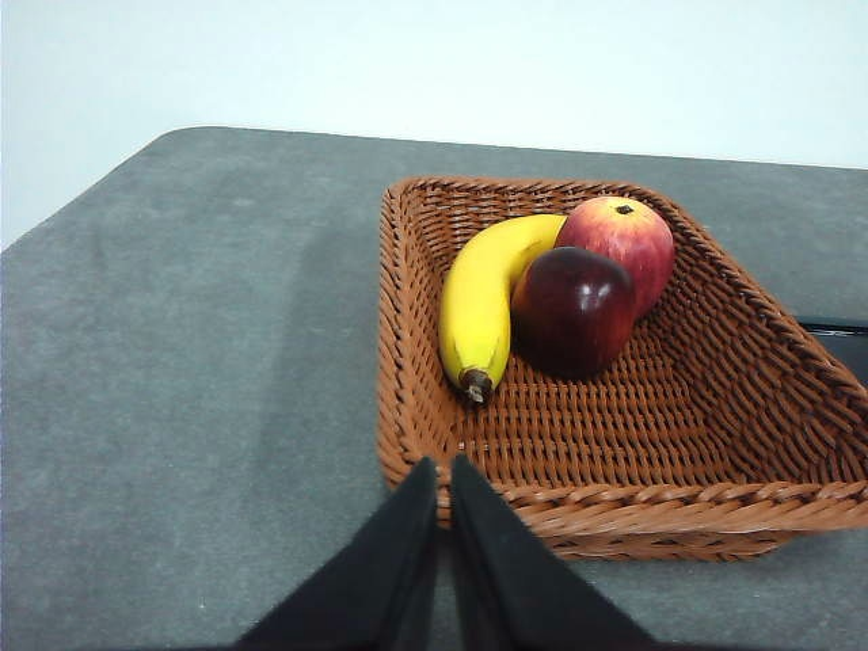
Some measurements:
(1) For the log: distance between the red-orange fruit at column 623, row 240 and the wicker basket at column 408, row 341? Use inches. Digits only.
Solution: 5.9
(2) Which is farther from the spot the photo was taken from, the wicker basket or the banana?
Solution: banana
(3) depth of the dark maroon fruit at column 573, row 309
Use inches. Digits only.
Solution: 11.8
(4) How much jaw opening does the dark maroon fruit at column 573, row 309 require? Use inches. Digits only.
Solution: 2.3
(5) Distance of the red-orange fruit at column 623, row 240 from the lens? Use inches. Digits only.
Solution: 13.3
